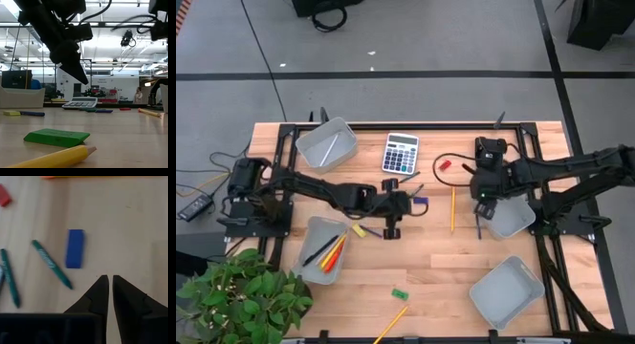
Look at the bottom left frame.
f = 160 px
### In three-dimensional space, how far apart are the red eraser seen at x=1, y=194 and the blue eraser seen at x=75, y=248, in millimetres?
Roughly 164 millimetres

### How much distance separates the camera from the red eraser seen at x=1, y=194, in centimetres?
Roughly 25 centimetres

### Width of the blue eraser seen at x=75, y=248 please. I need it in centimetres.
Roughly 2 centimetres

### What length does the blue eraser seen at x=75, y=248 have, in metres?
Roughly 0.05 metres

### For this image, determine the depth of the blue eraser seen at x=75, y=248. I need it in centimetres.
Roughly 20 centimetres

